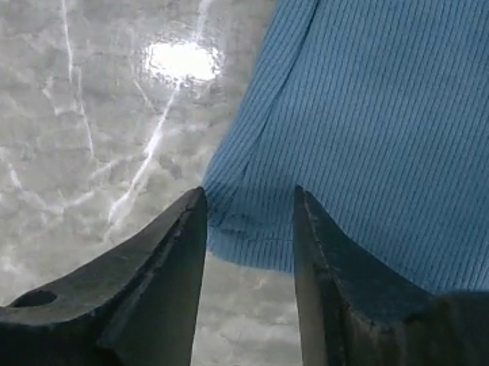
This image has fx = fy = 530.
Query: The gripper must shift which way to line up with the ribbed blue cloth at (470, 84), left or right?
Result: right
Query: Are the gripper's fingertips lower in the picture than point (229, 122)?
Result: yes
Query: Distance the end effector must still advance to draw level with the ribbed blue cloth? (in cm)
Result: 1.2 cm
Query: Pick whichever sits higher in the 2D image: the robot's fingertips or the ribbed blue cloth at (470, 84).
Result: the ribbed blue cloth at (470, 84)
